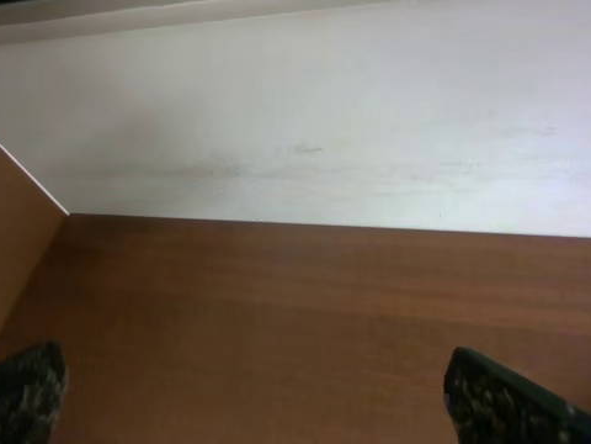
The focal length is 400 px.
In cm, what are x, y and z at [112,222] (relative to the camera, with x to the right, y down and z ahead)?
(-36.2, 0.1, 76.2)

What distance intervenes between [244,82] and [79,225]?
0.508 m

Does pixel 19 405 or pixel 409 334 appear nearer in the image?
pixel 19 405

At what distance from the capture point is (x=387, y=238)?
25.72 inches

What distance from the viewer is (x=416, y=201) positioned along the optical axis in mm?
601

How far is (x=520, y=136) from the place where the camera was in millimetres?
480

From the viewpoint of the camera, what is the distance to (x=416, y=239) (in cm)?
64.4

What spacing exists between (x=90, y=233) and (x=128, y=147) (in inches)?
9.85

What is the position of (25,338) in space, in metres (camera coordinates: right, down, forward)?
(-0.454, 0.196, 0.631)

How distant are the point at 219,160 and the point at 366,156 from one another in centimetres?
21.5

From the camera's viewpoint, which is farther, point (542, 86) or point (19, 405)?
point (542, 86)

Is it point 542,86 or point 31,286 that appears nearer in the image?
point 542,86

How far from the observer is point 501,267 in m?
0.597

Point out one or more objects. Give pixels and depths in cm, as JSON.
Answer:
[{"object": "pale wall", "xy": [362, 123], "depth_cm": 50.0}]

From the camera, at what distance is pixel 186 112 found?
20.77 inches

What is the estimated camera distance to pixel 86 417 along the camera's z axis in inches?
21.25

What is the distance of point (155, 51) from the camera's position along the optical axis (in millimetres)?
458

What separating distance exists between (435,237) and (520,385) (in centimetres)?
59.4
